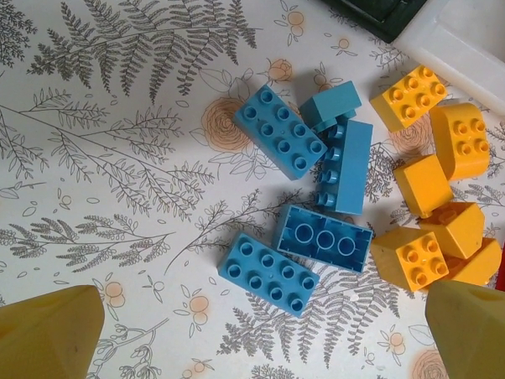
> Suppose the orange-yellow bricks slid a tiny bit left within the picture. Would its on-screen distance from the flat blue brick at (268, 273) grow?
no
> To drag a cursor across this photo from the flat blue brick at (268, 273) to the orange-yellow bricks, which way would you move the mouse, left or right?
right
